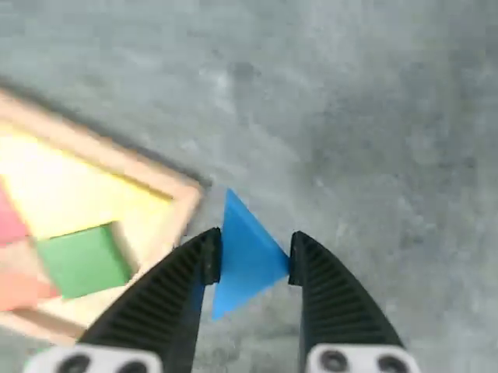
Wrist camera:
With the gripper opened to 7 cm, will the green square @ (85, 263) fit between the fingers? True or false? True
